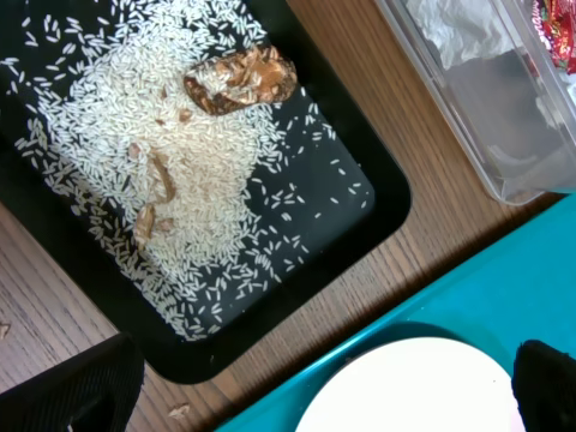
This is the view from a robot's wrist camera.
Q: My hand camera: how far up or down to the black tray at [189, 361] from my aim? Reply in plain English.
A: Measured in the wrist cam image, the black tray at [189, 361]'s vertical distance from the end effector's aim line is 11.5 cm down.
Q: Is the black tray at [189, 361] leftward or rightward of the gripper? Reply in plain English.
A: Aligning the TCP with the black tray at [189, 361] requires a shift to the left.
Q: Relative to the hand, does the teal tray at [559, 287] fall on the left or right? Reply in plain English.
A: Measured against the claw, the teal tray at [559, 287] lies right.
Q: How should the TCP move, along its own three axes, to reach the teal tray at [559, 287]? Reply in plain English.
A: The hand-frame displacement from the fingertips to the teal tray at [559, 287] is 18.9 cm right, 11.9 cm down and 19.0 cm forward.
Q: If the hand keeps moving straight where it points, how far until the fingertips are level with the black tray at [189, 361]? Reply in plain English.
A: Moving straight along its axis, the tool tip reaches the level of the black tray at [189, 361] after 10.6 cm.
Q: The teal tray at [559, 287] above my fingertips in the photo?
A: Yes.
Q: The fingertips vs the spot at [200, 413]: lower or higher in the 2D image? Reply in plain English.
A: In the 2D image, the fingertips appear higher than the spot at [200, 413].
